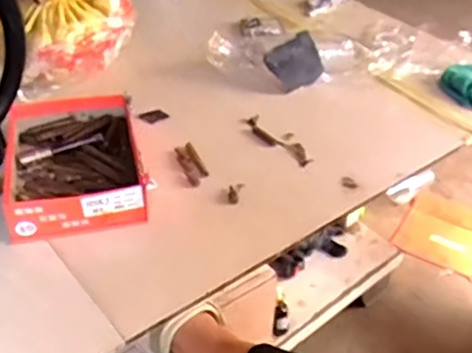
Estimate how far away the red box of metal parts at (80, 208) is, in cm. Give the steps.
Edges: (74, 97), (74, 233)
Real span ≈ 16.7 cm
Span in pixels = 233 - 97 = 136 px
Focal length ≈ 600 px
Depth = focal length · real span / span in pixels = 600 · 16.7 / 136 = 73.7 cm
